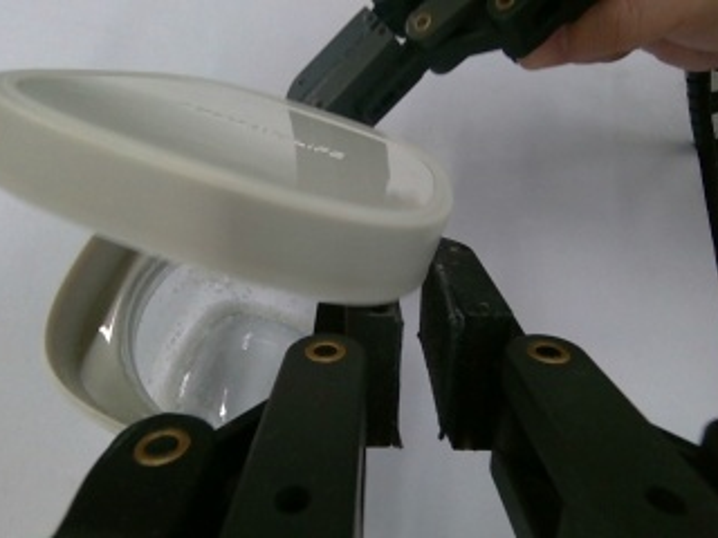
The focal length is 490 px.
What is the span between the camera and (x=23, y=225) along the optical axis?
0.219 m

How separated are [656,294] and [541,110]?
0.131 metres

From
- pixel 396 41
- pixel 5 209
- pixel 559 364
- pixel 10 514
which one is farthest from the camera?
pixel 5 209

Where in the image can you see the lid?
[218,191]

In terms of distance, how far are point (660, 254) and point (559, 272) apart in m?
0.068

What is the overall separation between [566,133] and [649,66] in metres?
0.108

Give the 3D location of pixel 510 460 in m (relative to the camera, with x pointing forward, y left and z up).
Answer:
(0.073, -0.023, -0.029)

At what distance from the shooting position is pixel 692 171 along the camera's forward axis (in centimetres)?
30.9

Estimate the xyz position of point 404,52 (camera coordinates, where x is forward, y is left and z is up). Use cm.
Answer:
(14.7, -1.4, 6.5)

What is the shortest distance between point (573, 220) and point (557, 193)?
0.018 m

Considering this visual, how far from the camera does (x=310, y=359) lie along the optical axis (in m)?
0.073

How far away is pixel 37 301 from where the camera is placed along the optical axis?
0.673 ft

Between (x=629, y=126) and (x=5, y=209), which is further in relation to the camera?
(x=629, y=126)

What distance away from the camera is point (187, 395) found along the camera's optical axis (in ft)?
0.653

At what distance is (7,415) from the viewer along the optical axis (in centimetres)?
18.5

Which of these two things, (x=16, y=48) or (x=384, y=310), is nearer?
(x=384, y=310)

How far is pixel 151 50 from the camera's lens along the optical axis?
275 mm

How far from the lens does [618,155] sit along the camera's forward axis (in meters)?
0.303
